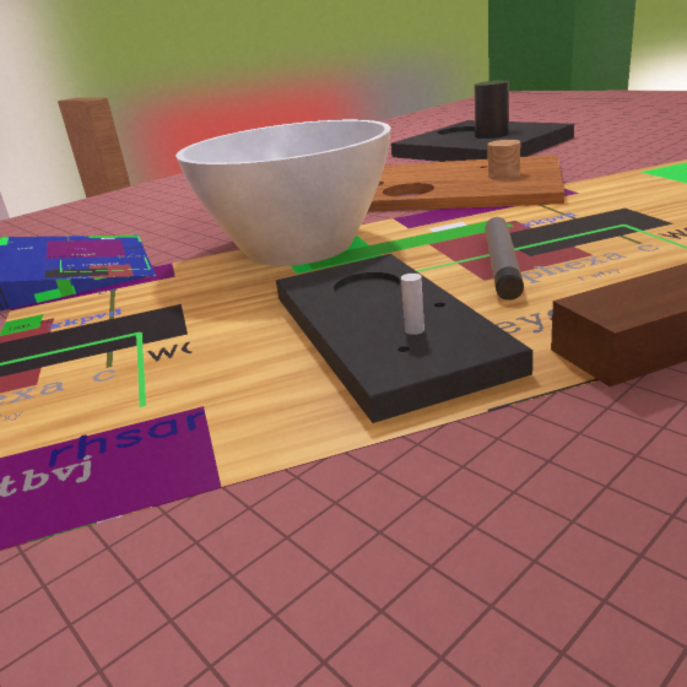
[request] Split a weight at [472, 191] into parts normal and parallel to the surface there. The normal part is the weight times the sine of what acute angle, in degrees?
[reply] 88
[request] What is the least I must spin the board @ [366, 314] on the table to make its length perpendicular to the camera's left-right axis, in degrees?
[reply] 17
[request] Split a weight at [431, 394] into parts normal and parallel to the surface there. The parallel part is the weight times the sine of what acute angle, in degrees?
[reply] 90
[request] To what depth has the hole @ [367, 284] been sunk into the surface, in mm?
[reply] 4
